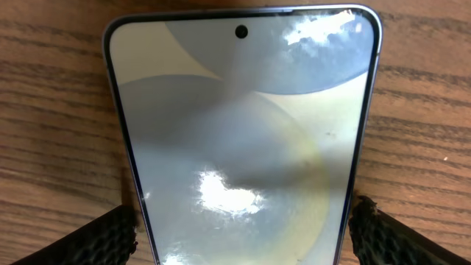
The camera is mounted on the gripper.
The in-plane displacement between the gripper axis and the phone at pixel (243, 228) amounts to 0.004 m to the right and 0.004 m down.
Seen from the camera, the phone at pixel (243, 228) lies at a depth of 0.095 m.
